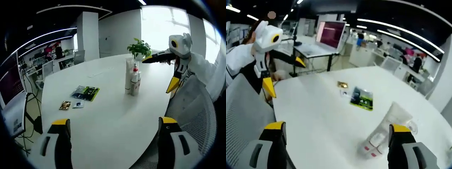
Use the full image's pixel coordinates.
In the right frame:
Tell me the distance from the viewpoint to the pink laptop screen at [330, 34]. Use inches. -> Approximately 24.5 inches.
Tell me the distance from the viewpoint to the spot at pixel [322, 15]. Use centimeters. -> 309.6 centimeters from the camera.
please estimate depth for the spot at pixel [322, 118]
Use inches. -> I'd estimate 12.0 inches.
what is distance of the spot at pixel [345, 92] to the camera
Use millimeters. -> The spot at pixel [345, 92] sits about 463 millimeters away.
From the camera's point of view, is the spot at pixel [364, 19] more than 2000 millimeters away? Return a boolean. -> true
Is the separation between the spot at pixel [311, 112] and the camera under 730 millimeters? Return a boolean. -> true
